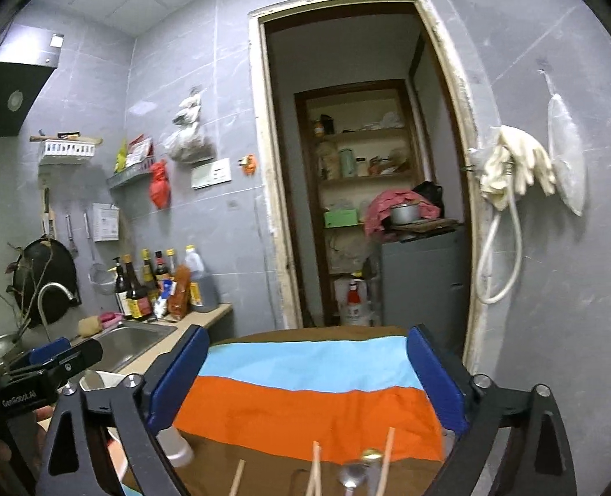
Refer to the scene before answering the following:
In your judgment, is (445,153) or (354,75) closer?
(445,153)

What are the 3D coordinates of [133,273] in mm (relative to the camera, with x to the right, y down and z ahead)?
(-674, 93, 823)

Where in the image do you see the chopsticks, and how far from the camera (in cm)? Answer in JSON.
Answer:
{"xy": [315, 473], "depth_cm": 22.4}

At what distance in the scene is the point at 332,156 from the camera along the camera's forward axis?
6.612 ft

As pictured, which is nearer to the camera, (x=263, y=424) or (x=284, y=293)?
(x=263, y=424)

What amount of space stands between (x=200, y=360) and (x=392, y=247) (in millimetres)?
1117

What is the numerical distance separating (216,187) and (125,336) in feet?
2.28

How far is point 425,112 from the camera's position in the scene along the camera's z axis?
1.51 metres

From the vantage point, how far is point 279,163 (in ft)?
2.86

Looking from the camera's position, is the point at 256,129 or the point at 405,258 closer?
the point at 256,129

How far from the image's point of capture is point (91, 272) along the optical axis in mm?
775

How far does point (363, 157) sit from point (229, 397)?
79.64 inches

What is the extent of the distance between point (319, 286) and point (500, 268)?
1.58m

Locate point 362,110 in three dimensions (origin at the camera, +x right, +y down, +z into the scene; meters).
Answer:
(0.495, -1.197, 1.933)

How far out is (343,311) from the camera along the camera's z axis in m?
1.96

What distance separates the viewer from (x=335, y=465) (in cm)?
23.8

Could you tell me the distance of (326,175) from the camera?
204.8 centimetres

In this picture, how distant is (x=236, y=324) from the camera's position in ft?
3.15
